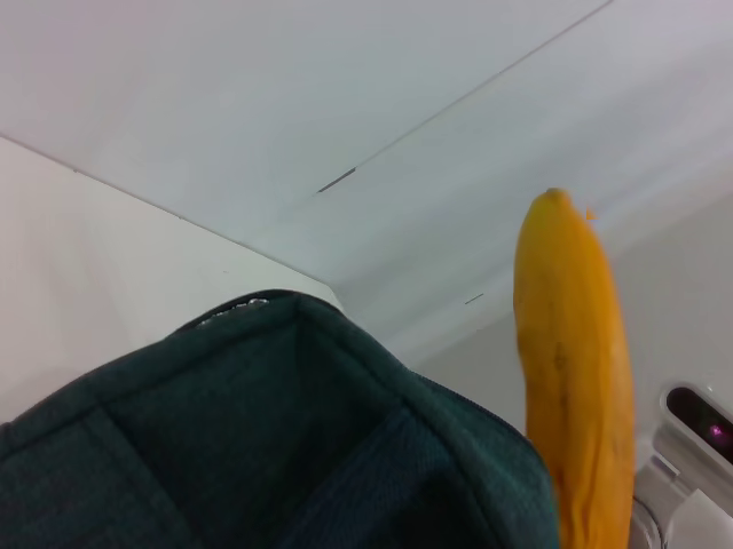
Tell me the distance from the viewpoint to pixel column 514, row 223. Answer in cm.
about 104.3 centimeters
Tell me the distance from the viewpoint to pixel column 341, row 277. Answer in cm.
about 93.1 centimeters
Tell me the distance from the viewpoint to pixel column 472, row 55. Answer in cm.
about 59.4 centimeters
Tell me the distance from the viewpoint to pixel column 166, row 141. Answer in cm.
about 52.1 centimeters
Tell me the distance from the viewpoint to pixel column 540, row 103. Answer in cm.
about 72.6 centimeters
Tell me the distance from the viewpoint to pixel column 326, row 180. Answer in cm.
about 67.6 centimeters
